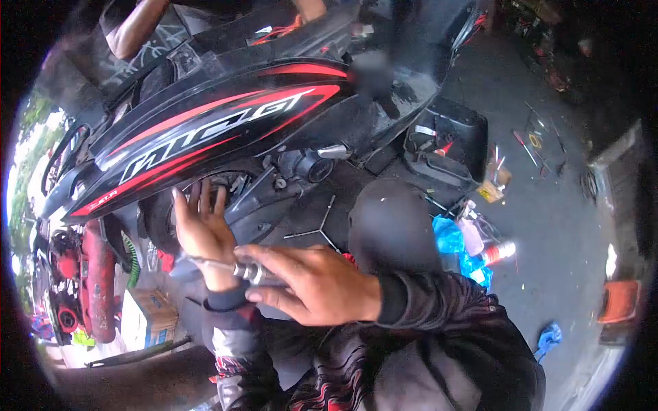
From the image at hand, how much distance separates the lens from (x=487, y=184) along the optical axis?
2.242 feet

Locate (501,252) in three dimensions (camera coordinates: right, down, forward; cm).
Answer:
(67.8, 16.2, 62.8)

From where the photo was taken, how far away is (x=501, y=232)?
68.2 cm

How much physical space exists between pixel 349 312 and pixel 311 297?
0.050 meters

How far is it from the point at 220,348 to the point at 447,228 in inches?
30.36

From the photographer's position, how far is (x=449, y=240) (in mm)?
675

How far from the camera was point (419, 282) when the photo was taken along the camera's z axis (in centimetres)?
24.3

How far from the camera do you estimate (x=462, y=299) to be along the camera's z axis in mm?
251

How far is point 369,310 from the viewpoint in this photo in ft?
0.692

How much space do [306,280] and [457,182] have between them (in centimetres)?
73.1

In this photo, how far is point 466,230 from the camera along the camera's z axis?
0.688 meters

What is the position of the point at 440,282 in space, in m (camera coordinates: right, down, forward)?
(0.155, 0.101, 0.261)

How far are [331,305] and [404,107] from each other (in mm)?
643

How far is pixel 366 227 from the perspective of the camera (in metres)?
0.294

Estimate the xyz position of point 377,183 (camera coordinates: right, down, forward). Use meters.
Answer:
(0.066, -0.042, 0.303)

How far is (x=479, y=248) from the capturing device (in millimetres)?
661
